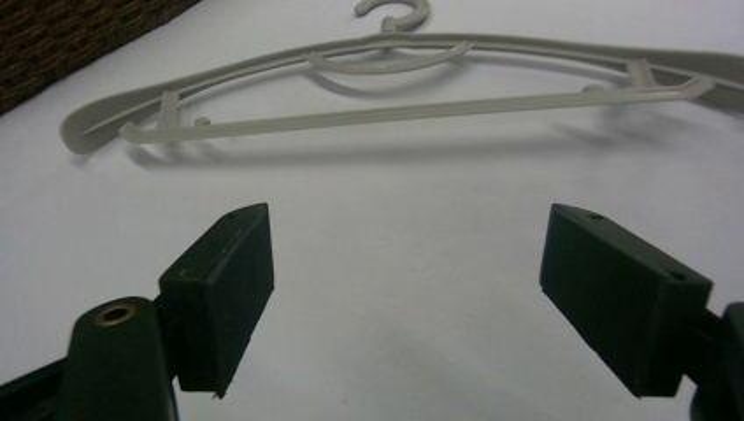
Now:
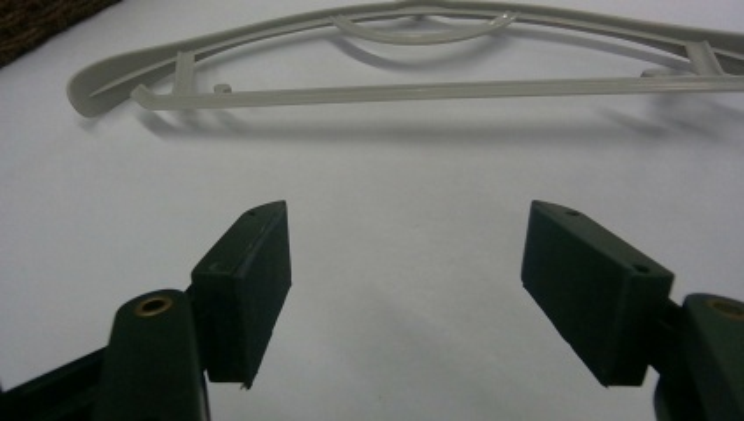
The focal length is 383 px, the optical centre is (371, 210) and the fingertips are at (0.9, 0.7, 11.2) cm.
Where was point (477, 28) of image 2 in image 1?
[438, 56]
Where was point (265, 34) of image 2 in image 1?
[245, 72]
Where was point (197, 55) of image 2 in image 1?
[181, 93]
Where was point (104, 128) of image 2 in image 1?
[94, 164]
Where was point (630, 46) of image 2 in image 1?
[577, 66]
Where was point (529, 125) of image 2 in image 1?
[489, 141]
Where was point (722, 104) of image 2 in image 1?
[663, 113]
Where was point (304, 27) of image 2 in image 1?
[280, 63]
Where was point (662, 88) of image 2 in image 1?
[613, 100]
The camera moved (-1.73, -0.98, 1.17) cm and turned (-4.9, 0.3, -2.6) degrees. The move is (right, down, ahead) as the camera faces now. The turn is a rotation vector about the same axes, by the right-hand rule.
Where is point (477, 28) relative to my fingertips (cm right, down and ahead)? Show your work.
In image 1: (438, 56)
Lens distortion: small
With the camera's turn undone = (438, 56) rotated by (4.9, -0.3, 2.6) degrees = (446, 20)
Shift in x = 446 - 477 = -31 px
Pixels from centre = 446 - 371 = 75 px
Depth = (focal length * move right - pixels from centre * move ahead) / shift = (383 * (-1.73) - 75 * 1.17) / (-31) = (-662.59 - 87.75) / (-31) = -750.34 / (-31) = 24.2 cm
Right of the camera = (x - centre x) * depth / focal length = (477 - 371) * 24.2 / 383 = 6.7 cm
Down from the camera = (y - centre y) * depth / focal length = (28 - 210) * 24.2 / 383 = -11.5 cm
From the fingertips = (right, down, depth) - fingertips = (6.7, -11.5, 24.2) - (0.9, 0.7, 11.2) = (5.8, -12.2, 13.0) cm
Would the fingertips close on that exact spot? no
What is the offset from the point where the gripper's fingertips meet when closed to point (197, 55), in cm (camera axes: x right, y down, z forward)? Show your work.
In image 1: (181, 93)
Lens distortion: small
With the camera's turn undone = (181, 93) rotated by (4.9, -0.3, 2.6) degrees = (179, 47)
Shift in x = 179 - 197 = -18 px
Pixels from centre = 179 - 371 = -192 px
Depth = (focal length * move right - pixels from centre * move ahead) / shift = (383 * (-1.73) - (-192) * 1.17) / (-18) = (-662.59 - (-224.64)) / (-18) = -437.95 / (-18) = 24.3 cm
Right of the camera = (x - centre x) * depth / focal length = (197 - 371) * 24.3 / 383 = -11.0 cm
Down from the camera = (y - centre y) * depth / focal length = (55 - 210) * 24.3 / 383 = -9.8 cm
From the fingertips = (right, down, depth) - fingertips = (-11.0, -9.8, 24.3) - (0.9, 0.7, 11.2) = (-11.9, -10.5, 13.1) cm
Would the fingertips close on that exact spot? no
